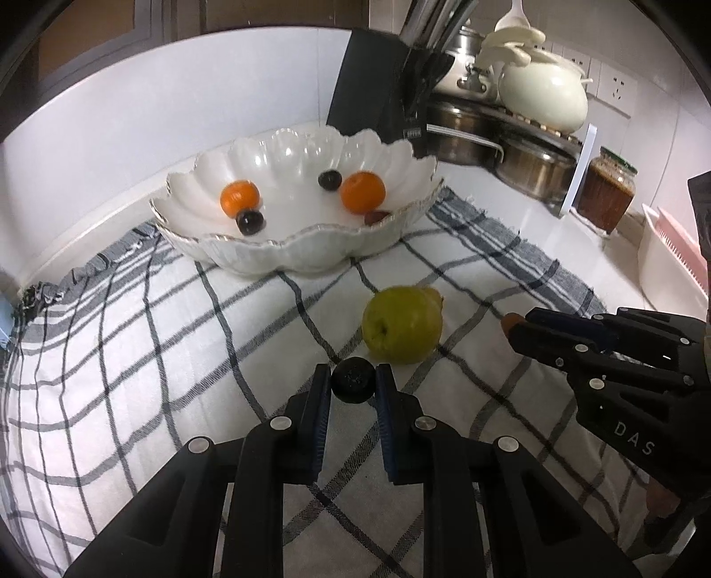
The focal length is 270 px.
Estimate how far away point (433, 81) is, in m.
0.26
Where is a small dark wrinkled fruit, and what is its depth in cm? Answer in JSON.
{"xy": [354, 376], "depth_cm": 12.0}
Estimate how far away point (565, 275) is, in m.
0.23
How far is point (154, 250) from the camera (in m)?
0.25
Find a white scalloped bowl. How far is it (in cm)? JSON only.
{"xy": [309, 233], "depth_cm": 14.7}
